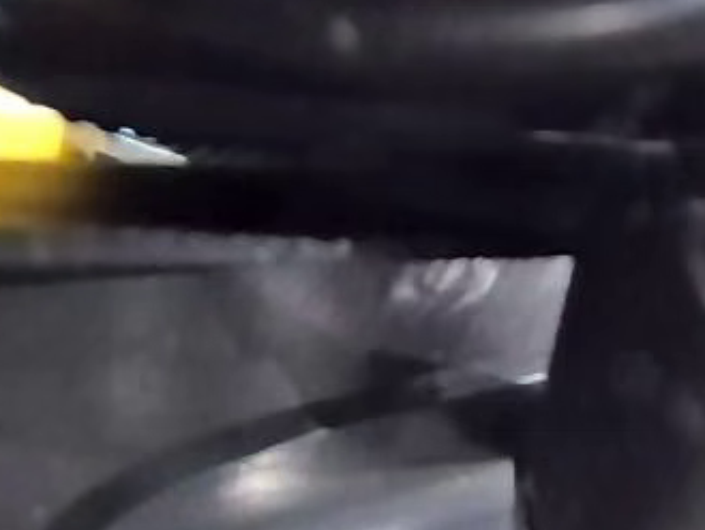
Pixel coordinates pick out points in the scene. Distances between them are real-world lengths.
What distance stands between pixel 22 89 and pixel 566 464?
62 mm

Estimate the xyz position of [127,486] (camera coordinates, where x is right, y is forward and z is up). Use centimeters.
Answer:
(-2.4, 7.3, -2.4)

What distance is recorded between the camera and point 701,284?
0.048 m

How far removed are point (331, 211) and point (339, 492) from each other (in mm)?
36

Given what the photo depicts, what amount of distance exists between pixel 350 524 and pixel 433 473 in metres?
0.013

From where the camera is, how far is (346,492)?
0.264ft

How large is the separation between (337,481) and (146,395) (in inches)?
1.01

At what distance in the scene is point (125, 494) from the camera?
0.240ft

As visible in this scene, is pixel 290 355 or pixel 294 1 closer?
pixel 294 1

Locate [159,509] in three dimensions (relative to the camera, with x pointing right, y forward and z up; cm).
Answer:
(-2.2, 7.5, -2.8)

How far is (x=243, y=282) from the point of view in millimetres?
68

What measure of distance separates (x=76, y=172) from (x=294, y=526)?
1.88 inches

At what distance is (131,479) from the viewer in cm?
7.3

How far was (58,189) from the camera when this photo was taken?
67mm

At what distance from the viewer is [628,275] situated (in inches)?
2.22

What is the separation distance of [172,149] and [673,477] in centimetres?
5.9

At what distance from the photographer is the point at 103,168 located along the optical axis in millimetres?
72

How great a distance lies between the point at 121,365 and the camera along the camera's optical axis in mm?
68

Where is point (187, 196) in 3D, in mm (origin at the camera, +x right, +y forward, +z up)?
(-17, 69, 7)

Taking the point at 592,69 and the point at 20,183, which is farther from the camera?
the point at 20,183

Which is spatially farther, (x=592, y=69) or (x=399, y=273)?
(x=399, y=273)
